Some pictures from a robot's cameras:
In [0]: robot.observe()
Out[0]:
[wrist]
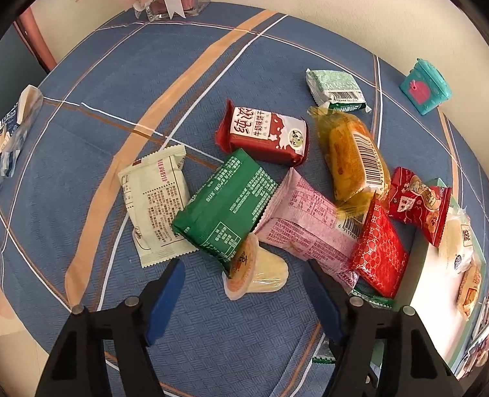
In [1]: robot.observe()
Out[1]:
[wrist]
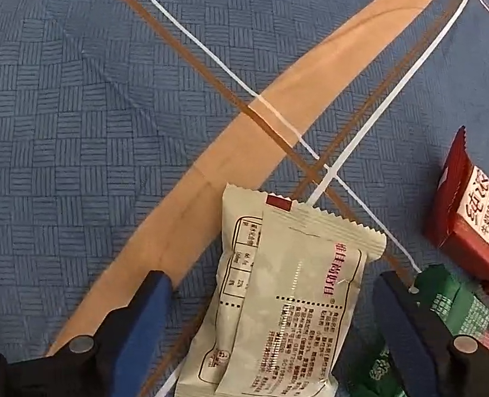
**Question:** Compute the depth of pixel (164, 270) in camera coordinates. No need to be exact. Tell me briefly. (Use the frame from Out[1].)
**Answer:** That's 122mm.

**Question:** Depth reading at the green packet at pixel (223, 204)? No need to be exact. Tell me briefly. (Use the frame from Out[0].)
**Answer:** About 127mm from the camera.

